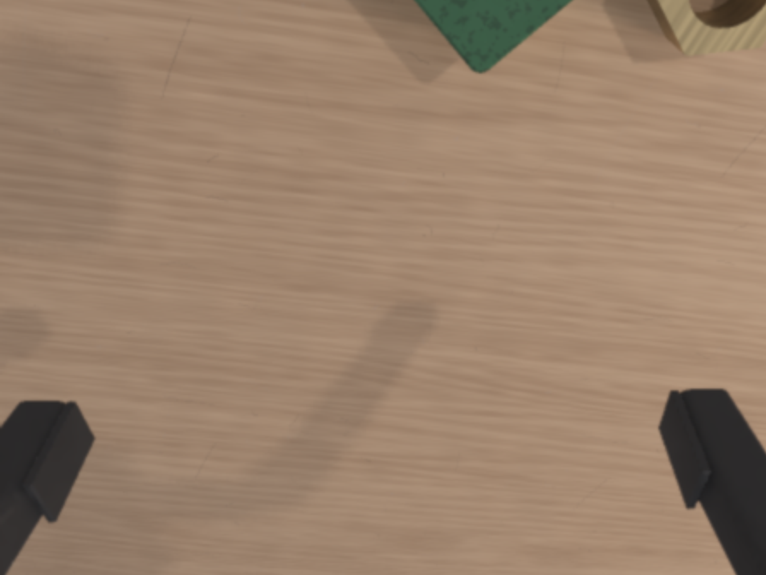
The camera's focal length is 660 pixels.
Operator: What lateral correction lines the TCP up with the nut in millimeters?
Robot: right 87 millimetres
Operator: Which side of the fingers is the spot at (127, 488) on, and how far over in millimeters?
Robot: left 121 millimetres
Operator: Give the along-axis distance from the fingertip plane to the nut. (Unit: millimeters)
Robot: 91 millimetres
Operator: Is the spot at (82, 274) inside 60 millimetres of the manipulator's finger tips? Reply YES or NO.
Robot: NO
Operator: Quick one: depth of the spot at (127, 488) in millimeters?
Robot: 285 millimetres
